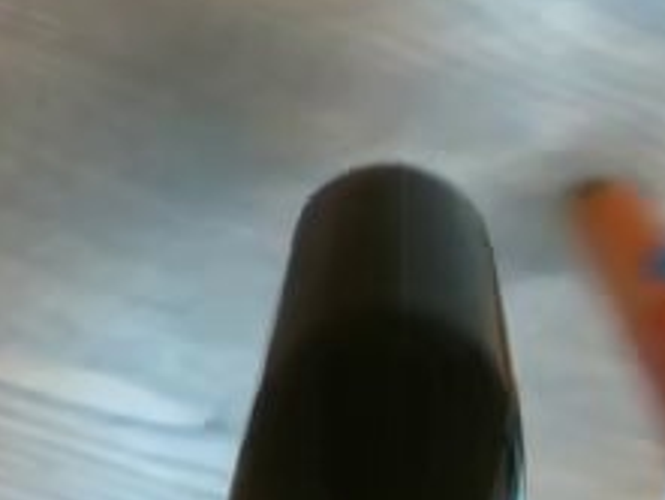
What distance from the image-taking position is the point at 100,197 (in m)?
0.295

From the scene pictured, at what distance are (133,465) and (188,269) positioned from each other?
0.251 feet

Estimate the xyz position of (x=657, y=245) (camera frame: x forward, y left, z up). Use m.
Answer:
(0.243, -0.082, 0.001)

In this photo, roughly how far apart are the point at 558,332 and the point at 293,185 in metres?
0.096

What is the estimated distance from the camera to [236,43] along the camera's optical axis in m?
0.276

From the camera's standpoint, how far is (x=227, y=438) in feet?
1.073

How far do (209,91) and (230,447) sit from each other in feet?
0.395

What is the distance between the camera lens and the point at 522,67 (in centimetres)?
27.6

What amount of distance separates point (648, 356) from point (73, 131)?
17.3 cm

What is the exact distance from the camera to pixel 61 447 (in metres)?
0.331

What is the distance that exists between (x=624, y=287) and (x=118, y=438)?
0.178m

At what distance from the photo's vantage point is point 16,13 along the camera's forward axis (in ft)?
0.901

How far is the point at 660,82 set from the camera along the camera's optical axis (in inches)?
10.87

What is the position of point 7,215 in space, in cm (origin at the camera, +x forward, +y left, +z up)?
(29.8, 9.8, 1.0)

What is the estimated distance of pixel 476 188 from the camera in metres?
0.290

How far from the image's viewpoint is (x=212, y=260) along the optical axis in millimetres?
302

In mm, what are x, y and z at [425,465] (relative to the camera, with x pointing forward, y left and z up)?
(101, -10, -22)

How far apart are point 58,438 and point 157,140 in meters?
0.112
